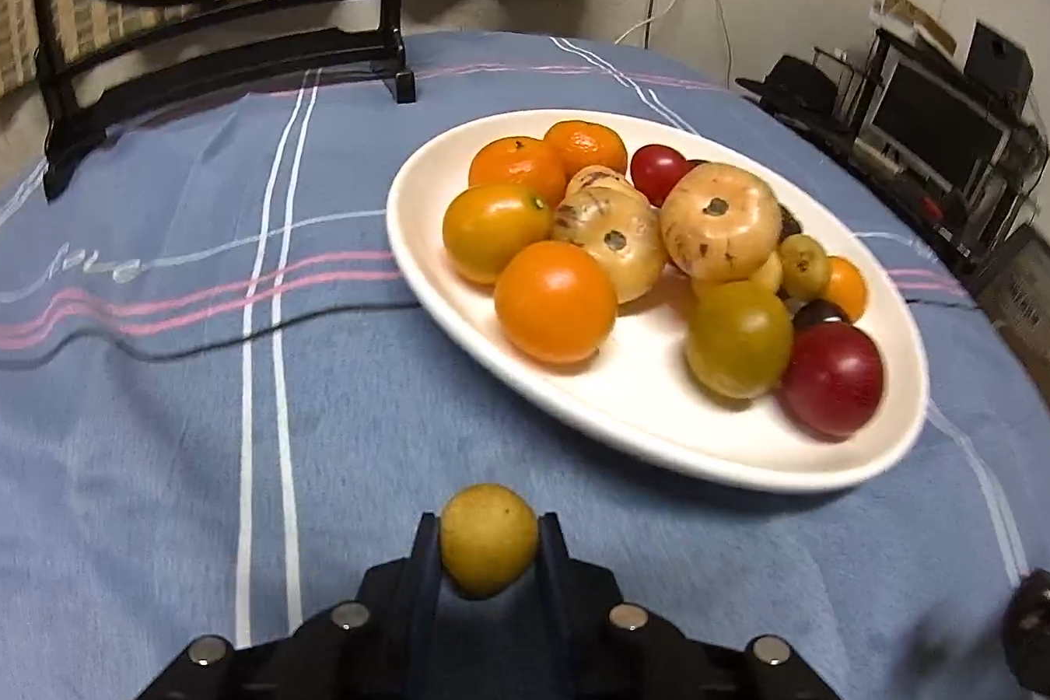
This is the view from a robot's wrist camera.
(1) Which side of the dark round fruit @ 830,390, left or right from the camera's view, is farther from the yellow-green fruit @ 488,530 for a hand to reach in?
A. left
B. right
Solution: B
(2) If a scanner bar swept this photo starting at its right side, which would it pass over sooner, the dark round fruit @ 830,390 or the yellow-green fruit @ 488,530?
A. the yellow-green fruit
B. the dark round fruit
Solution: B
